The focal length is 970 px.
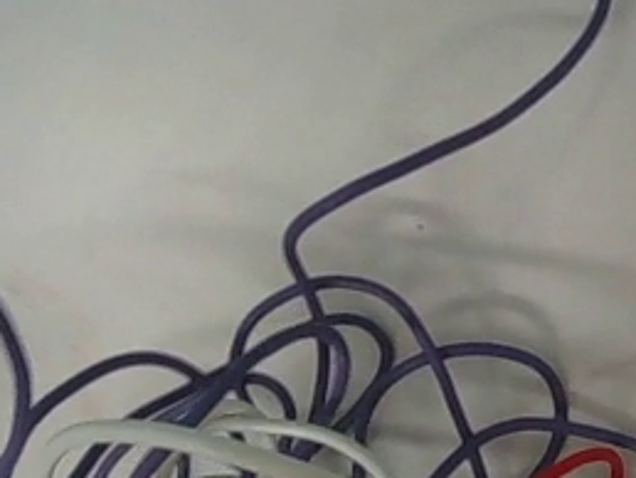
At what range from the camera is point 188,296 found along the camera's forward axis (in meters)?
0.166

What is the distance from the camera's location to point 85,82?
0.173 metres

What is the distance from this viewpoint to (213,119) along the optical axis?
16.2 centimetres

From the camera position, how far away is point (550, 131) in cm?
13.9

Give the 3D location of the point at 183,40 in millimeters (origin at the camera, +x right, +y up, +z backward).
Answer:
(-21, 32, -164)

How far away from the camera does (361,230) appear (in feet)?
0.499

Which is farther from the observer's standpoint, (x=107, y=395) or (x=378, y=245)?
(x=107, y=395)

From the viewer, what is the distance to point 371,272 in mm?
152

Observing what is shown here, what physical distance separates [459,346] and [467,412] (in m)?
0.010

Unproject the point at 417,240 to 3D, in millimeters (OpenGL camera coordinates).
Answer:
(16, 0, -148)

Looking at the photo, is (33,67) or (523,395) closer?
(523,395)

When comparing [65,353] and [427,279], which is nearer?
[427,279]

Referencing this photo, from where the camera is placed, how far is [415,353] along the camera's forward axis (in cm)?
14.9

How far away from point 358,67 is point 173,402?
0.063m

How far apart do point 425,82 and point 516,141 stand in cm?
1.7

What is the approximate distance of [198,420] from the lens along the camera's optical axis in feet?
0.511
